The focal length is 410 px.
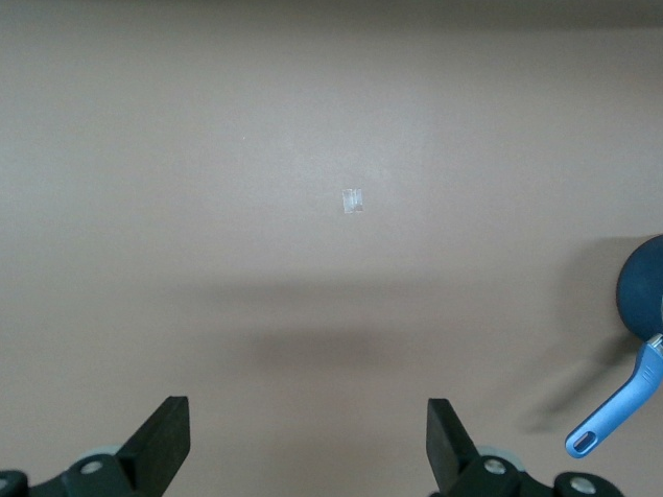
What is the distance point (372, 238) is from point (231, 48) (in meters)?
0.297

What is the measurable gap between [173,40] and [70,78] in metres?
0.138

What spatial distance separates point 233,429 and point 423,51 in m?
0.557

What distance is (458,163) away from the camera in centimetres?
52.2

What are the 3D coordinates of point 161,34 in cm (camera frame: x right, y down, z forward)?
(-21.2, -26.6, 50.4)

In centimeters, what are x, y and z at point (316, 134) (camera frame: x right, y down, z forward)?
(-1.8, -14.5, 51.6)

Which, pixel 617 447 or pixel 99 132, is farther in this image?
pixel 617 447

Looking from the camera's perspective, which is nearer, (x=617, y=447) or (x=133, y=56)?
(x=133, y=56)

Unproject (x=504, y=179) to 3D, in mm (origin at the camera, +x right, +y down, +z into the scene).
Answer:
(226, -90, 524)

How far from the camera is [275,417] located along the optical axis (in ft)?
1.798

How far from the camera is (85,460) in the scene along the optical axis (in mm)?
104

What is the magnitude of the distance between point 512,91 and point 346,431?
501mm

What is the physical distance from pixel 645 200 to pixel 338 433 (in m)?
0.517

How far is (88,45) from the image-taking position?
50.4 cm

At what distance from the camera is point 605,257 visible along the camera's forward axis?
0.534 meters

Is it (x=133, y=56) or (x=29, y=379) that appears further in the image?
(x=29, y=379)

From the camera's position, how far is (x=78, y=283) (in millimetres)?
529

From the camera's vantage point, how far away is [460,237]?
1.740 ft

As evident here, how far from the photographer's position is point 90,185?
51.8 cm

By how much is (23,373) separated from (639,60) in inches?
35.59

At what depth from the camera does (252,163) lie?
519 mm
